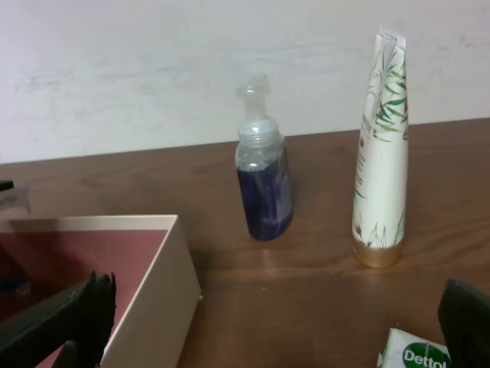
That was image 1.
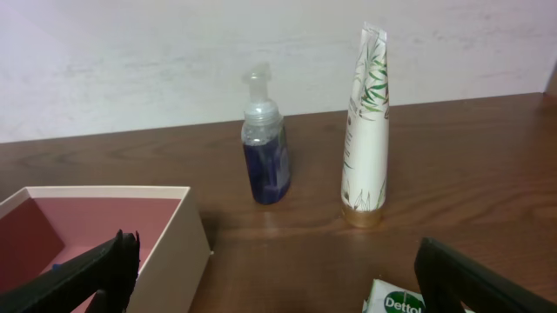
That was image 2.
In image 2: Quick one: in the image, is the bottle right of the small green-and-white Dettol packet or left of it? left
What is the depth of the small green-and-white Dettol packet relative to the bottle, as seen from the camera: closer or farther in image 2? closer
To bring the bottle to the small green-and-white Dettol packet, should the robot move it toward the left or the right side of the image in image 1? right
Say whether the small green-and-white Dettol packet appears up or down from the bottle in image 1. down
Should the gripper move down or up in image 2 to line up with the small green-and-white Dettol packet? down
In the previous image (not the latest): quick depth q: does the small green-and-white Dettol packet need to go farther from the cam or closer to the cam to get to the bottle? farther
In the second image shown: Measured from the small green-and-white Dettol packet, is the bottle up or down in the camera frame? up
